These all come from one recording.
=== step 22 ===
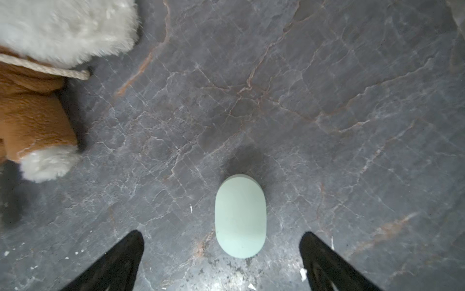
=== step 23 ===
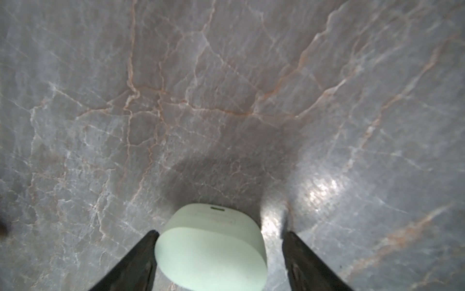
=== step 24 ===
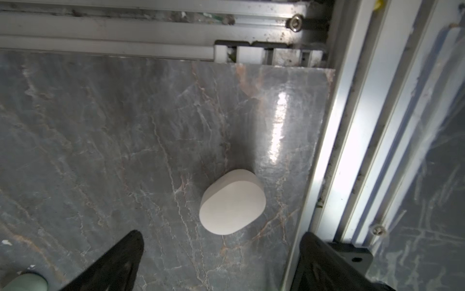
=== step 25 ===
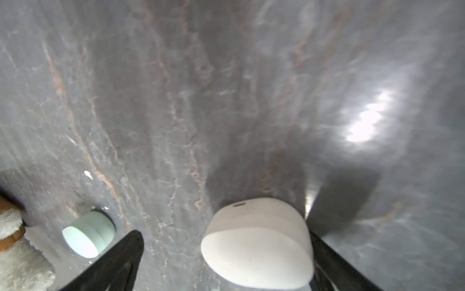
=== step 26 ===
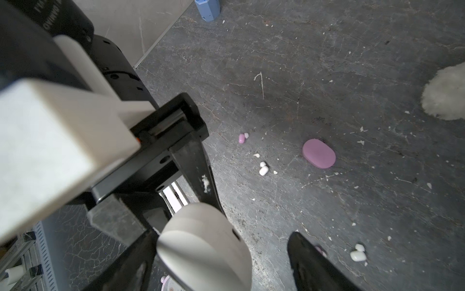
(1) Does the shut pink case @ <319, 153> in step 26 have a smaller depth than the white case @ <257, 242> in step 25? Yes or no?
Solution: no
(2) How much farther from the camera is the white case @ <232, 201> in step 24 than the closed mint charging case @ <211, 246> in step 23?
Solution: 5.5 cm
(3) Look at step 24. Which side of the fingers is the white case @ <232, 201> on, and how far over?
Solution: right: 0.9 cm
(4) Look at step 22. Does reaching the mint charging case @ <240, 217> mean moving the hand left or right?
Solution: right
